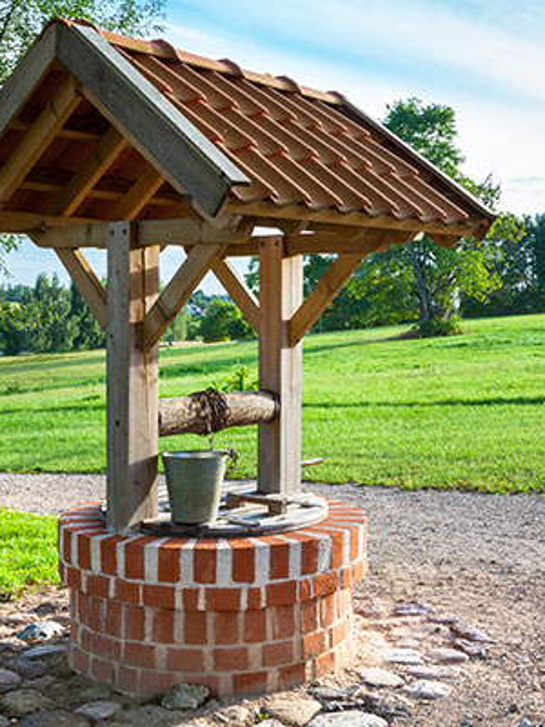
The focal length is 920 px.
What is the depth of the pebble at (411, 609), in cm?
634.4
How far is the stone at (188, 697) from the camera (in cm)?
464.8
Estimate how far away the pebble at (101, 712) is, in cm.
461.3
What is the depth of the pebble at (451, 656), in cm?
538.7
